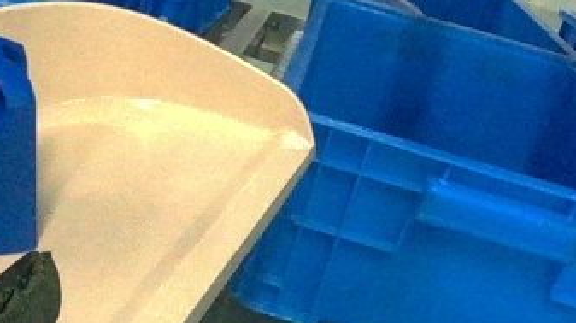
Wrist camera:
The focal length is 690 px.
### Looking at this frame, how far are the fingertips from the crates at (474, 176)?
About 36cm.

